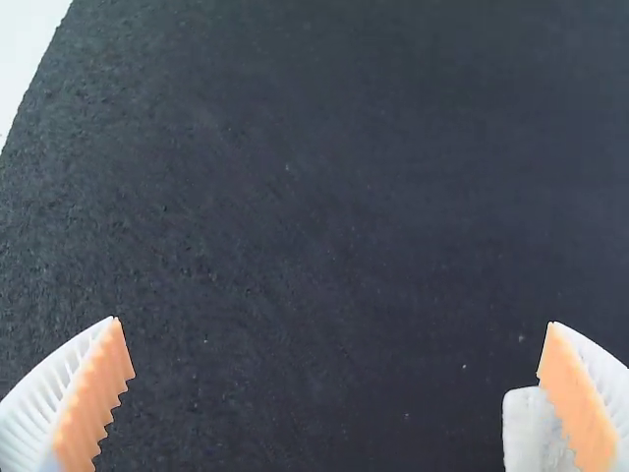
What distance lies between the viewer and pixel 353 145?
0.951 ft

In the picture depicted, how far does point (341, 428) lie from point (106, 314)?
116 mm

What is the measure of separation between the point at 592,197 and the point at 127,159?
277mm

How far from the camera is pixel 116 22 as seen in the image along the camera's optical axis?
0.995 feet

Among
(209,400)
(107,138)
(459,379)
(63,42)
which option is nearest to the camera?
(209,400)

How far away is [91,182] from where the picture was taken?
25.1 centimetres

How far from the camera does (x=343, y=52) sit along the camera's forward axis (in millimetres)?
322

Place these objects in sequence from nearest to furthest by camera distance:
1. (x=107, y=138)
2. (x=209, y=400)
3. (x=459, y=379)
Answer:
(x=209, y=400) < (x=459, y=379) < (x=107, y=138)

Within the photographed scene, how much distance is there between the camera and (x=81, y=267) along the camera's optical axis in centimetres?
23.0

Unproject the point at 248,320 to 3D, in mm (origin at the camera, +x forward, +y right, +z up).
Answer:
(237, -40, -33)

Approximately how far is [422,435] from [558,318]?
0.101m

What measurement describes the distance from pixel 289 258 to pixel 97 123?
0.133 m

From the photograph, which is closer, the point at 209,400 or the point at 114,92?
the point at 209,400

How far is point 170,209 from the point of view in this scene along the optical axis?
0.829 feet

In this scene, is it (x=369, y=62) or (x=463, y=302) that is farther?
(x=369, y=62)

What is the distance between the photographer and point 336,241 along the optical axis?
0.262m

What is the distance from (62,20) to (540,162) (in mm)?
336

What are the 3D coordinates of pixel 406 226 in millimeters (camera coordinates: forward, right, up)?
(273, 34, 10)

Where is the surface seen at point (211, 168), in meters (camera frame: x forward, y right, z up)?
(0.267, -0.065, 0.039)

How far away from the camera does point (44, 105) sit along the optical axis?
0.265 meters

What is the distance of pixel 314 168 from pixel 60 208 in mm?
136

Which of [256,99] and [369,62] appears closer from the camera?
[256,99]

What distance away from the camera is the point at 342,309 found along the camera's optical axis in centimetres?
24.7
